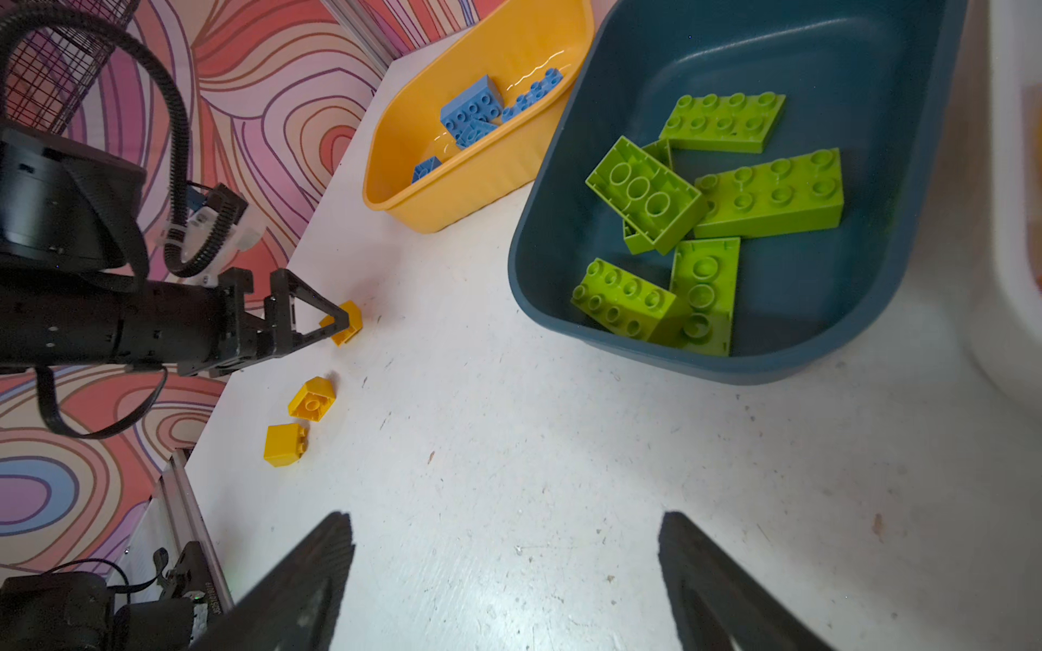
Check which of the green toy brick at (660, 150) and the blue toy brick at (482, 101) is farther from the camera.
blue toy brick
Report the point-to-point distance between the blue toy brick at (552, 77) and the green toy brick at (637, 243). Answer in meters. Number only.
0.192
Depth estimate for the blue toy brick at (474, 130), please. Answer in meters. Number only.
0.389
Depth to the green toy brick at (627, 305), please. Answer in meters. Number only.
0.200
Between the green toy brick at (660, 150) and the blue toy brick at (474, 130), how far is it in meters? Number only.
0.220
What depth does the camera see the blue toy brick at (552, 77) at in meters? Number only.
0.326
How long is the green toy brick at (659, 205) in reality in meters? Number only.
0.067
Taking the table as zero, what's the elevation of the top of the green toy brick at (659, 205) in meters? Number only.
0.049
